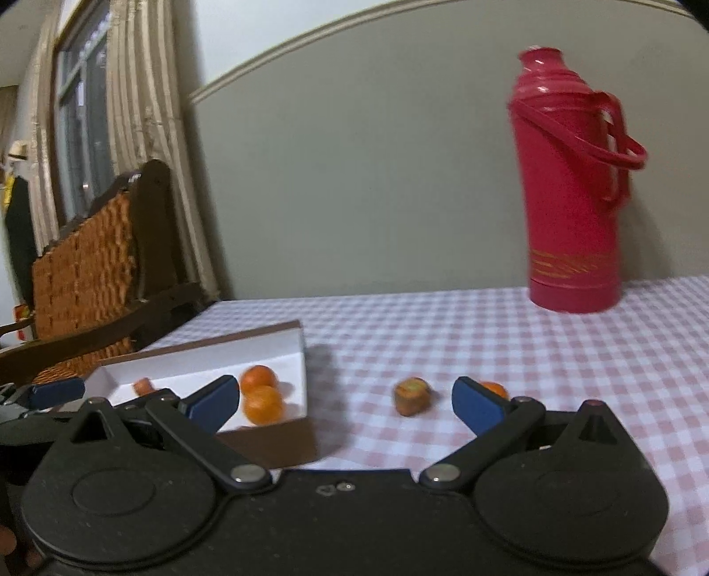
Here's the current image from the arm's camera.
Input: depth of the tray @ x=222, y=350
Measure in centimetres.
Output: 40.9 cm
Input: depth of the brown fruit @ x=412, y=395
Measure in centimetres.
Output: 26.2 cm
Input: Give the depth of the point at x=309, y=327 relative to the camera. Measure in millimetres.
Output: 512 mm
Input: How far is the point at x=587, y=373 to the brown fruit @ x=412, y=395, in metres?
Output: 0.176 m
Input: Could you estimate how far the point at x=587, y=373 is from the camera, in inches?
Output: 9.8 in
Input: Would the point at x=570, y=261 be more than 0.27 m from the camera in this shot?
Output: Yes
